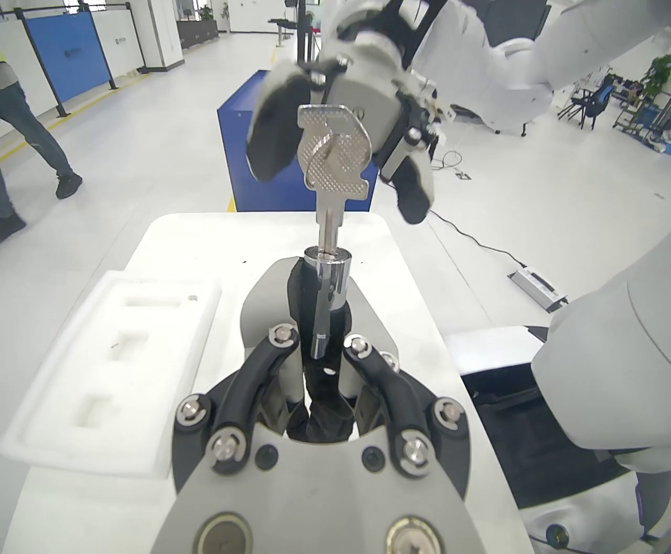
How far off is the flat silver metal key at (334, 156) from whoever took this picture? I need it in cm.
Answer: 8.5
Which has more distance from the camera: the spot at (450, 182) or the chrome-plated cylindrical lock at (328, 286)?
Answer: spot at (450, 182)
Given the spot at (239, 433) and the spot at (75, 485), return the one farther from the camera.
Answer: spot at (75, 485)
